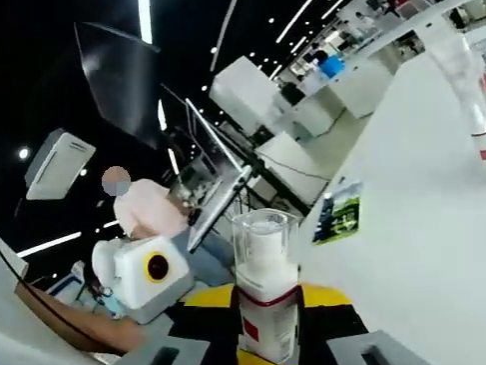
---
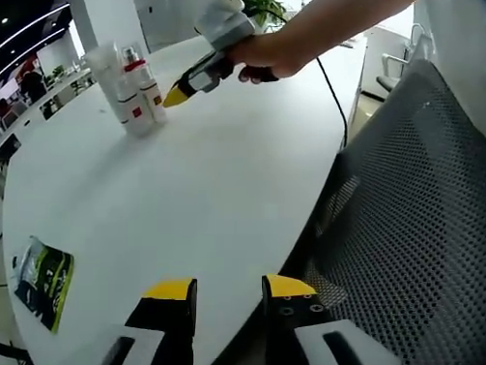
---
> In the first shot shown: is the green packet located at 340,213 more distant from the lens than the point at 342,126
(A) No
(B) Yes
A
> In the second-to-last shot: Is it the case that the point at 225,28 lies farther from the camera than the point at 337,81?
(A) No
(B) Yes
B
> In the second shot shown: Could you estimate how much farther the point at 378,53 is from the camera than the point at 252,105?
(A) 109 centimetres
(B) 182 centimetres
A
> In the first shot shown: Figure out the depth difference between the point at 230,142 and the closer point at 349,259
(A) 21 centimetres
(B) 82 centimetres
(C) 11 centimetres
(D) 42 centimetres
D
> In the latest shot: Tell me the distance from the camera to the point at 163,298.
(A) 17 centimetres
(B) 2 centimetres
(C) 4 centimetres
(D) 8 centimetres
D
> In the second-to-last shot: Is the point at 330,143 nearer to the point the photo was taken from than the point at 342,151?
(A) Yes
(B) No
B
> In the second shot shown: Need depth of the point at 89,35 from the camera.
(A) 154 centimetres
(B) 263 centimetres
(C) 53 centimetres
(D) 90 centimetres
A
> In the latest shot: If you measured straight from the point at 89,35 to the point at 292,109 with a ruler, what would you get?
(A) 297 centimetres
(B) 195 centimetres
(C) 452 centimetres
A
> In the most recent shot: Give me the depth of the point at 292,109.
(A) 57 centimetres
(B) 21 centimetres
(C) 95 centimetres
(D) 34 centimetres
D
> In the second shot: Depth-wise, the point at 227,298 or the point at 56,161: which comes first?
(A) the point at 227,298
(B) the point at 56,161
A
